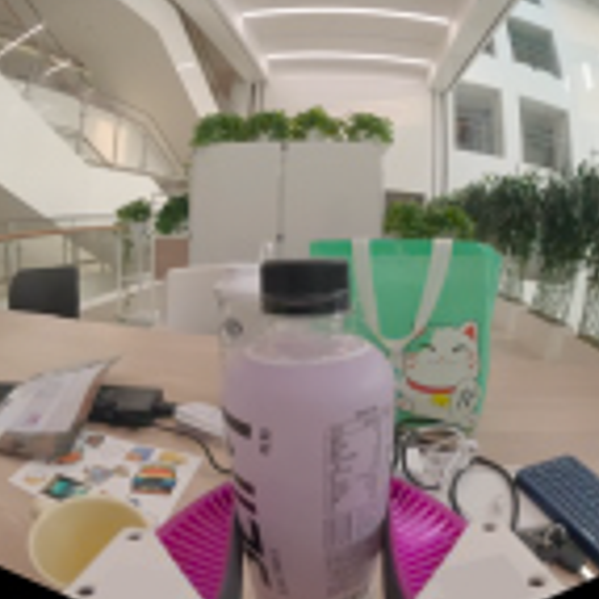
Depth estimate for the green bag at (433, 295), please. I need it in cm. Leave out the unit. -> 44.7
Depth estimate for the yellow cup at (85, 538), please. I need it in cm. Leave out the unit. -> 19.3
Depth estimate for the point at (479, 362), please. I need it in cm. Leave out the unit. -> 43.7
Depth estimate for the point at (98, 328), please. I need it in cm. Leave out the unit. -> 93.0
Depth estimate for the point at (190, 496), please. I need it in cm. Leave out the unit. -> 32.4
